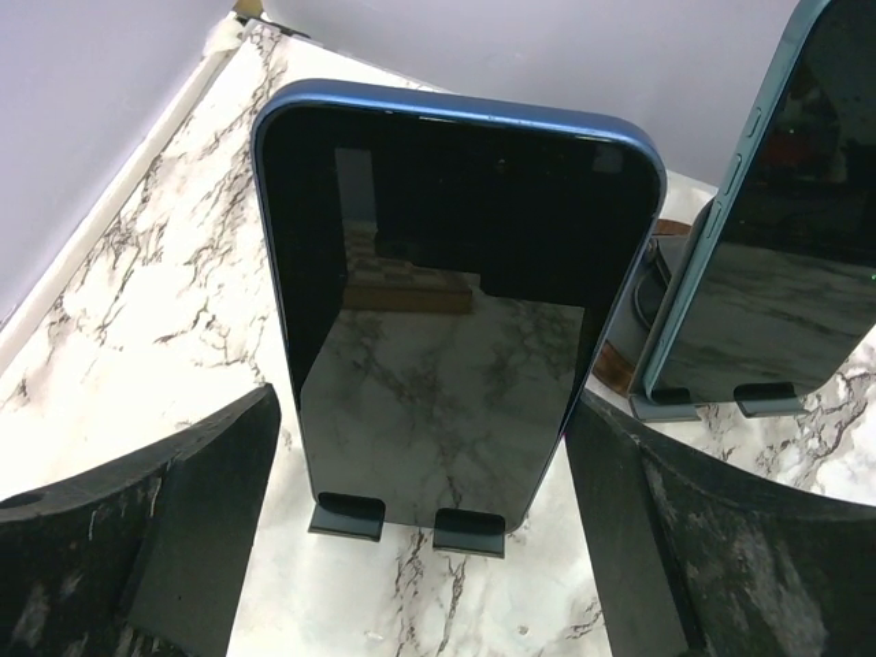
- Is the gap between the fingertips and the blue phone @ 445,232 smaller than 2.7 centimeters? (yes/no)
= no
